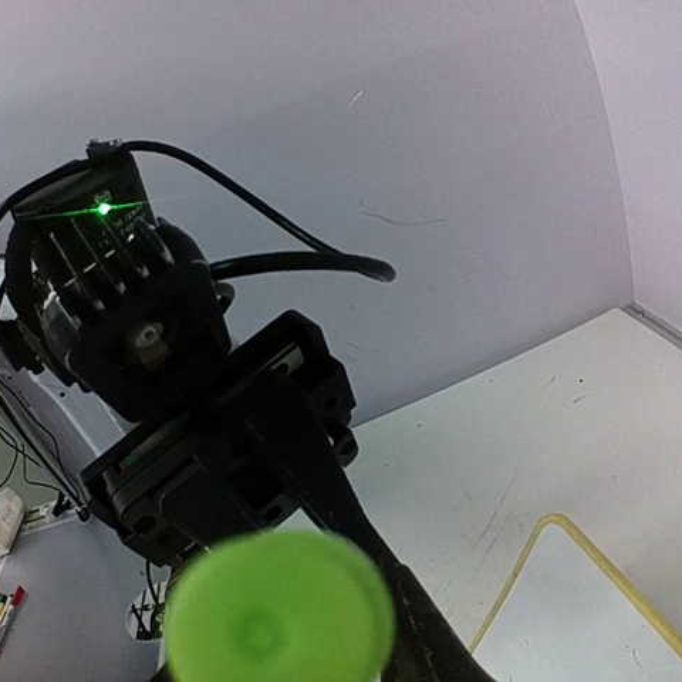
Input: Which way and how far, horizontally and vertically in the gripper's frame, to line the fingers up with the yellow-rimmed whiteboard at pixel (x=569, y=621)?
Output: right 15.6 centimeters; down 17.4 centimeters
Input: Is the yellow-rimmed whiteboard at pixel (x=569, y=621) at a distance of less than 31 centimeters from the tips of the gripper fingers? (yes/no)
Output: yes
